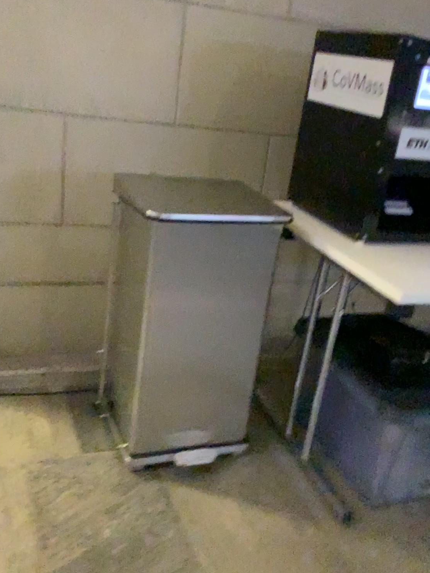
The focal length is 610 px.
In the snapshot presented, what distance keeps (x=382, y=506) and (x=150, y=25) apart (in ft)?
5.48

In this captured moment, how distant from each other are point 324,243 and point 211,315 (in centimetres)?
35

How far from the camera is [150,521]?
5.19ft

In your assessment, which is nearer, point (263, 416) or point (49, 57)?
point (49, 57)

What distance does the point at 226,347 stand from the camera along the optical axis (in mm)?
1702

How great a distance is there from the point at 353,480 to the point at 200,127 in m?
1.31

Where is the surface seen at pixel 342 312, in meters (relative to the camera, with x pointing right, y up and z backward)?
(0.44, -0.09, -2.11)

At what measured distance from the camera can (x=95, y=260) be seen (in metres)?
2.29

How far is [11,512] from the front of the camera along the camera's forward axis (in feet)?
5.06

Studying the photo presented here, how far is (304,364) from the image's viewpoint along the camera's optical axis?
197cm

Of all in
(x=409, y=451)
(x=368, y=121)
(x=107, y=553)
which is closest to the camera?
(x=107, y=553)

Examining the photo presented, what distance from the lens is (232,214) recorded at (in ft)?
5.24

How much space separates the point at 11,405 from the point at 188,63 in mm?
1288

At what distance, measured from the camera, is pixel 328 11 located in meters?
2.21

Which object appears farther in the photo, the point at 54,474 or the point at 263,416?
the point at 263,416

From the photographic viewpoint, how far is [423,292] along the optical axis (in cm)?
140

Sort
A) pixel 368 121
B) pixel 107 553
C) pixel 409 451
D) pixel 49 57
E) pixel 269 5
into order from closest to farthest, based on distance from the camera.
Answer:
pixel 107 553 → pixel 368 121 → pixel 409 451 → pixel 49 57 → pixel 269 5

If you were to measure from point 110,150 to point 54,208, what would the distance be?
28 cm

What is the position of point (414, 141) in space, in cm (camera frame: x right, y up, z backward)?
(51, 37, -156)

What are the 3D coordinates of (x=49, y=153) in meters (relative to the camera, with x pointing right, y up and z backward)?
(-0.56, 0.45, -2.08)

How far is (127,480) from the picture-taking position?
1712mm

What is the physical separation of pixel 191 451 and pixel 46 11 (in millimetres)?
1417

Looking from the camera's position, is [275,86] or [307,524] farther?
[275,86]
